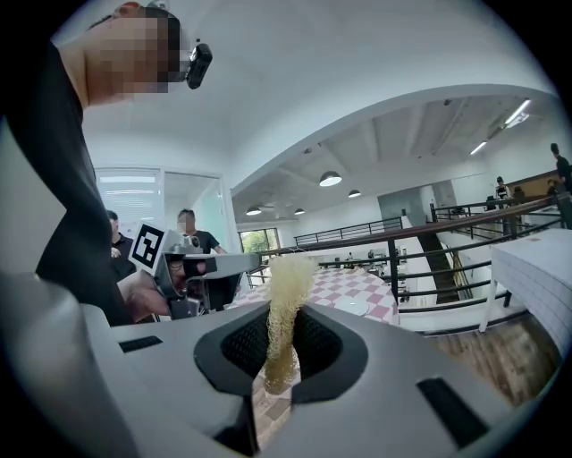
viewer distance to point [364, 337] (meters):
0.050
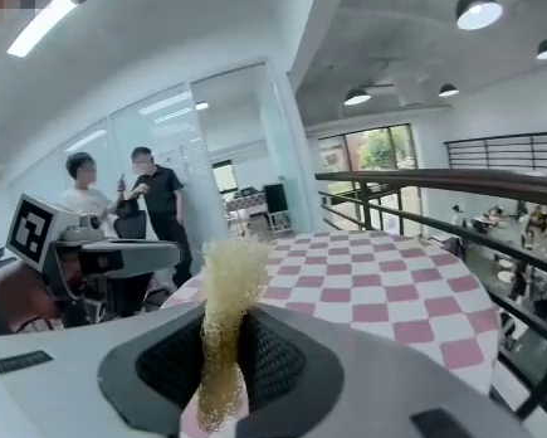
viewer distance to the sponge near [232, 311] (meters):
0.086
